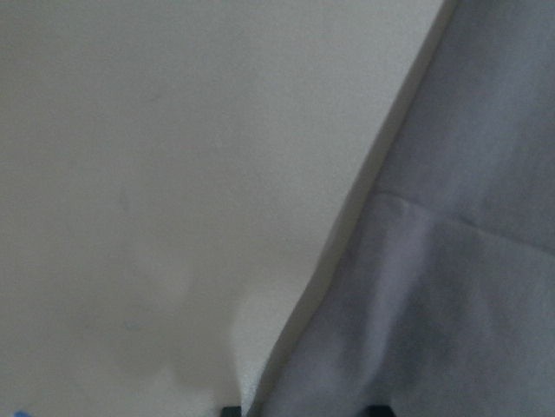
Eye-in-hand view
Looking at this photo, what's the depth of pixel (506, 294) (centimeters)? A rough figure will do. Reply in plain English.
Roughly 16 centimetres.

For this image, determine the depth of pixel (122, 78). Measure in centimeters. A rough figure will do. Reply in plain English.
Roughly 15 centimetres from the viewpoint.

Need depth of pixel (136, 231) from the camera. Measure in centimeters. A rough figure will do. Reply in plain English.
Depth: 15 centimetres.

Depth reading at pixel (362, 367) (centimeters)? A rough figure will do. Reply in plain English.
About 15 centimetres.

